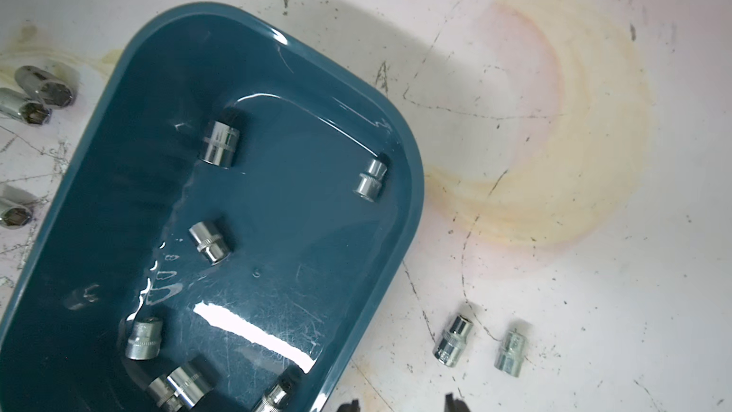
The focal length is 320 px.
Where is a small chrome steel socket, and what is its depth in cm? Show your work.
Position in the image: (450, 345)
Endpoints: (441, 362), (465, 318)
Size in pixels = √((465 - 441)² + (362 - 318)²) = 50 px
Actual size ≈ 3.0 cm
Depth = focal length · actual size / size in pixels = 320 · 3.0 / 50 = 19.2 cm
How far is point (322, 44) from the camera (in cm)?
21.4
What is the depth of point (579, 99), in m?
0.201
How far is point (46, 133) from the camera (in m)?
0.233
